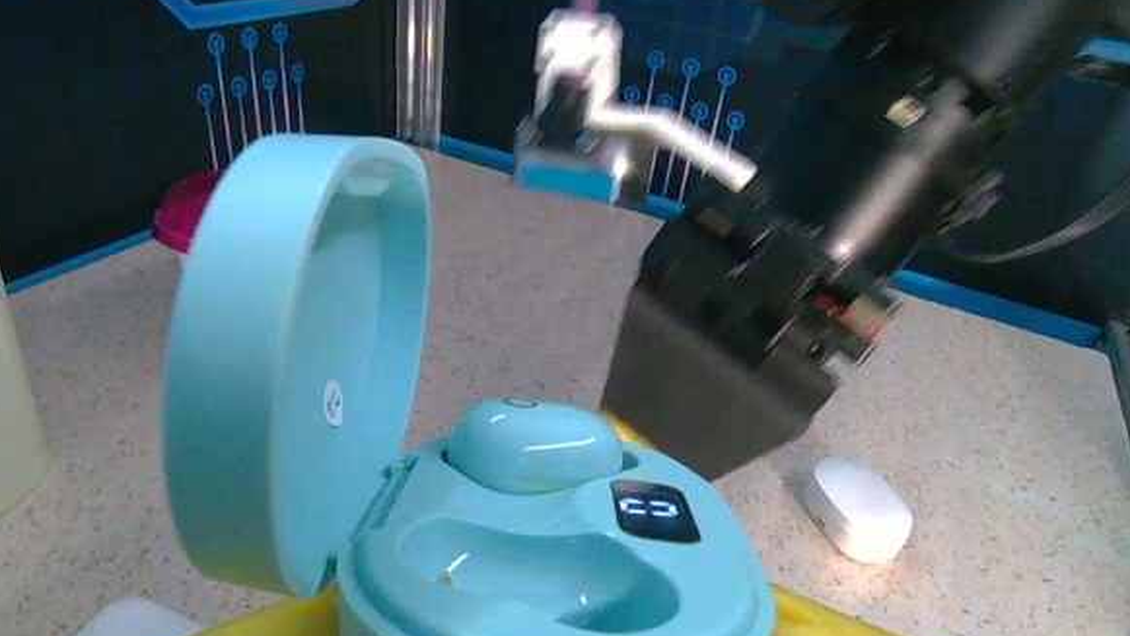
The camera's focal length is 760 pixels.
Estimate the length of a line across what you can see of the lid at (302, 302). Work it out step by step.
Real size ≈ 3.6 cm
Edge pixels: (255, 586), (330, 137)
Apparent size = √((330 − 255)² + (586 − 137)²) = 455 px
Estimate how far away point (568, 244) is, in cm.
67.0
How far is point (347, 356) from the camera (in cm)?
8.5
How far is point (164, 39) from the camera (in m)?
0.595
